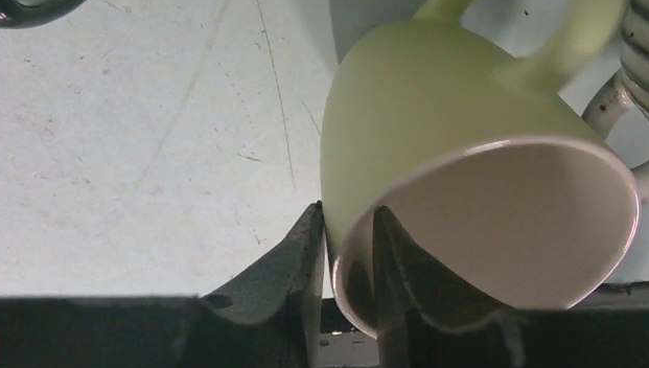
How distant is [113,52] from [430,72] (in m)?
0.145

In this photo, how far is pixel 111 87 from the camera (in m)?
0.210

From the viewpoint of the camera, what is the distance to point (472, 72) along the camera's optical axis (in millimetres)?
120

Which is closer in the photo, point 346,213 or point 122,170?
point 346,213

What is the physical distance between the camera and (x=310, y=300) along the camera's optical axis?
0.316ft

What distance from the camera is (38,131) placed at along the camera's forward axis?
0.749ft

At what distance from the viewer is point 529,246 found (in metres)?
0.153

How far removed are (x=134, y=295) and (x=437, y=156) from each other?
26.9 centimetres

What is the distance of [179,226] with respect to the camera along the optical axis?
264 millimetres

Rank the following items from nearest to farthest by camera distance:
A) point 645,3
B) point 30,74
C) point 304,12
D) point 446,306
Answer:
point 446,306
point 645,3
point 304,12
point 30,74

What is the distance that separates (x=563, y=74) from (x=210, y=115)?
157mm

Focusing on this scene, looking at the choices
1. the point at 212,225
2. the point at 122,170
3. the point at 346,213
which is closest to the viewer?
the point at 346,213

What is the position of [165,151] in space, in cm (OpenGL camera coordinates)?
(-7.9, 1.7, -23.1)

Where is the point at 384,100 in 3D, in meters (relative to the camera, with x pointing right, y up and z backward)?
(0.017, 0.024, -0.127)

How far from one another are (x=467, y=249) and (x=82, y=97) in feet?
0.604

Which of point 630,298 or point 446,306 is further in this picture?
point 630,298

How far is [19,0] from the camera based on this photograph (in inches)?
4.21

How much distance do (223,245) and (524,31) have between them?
0.644 ft

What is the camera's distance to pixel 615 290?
10.82 inches

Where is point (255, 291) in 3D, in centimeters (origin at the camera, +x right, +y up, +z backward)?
(-1.2, -1.9, -8.2)

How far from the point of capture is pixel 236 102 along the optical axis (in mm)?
211

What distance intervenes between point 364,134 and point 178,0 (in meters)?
0.109

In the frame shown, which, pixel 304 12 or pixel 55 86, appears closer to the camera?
pixel 304 12
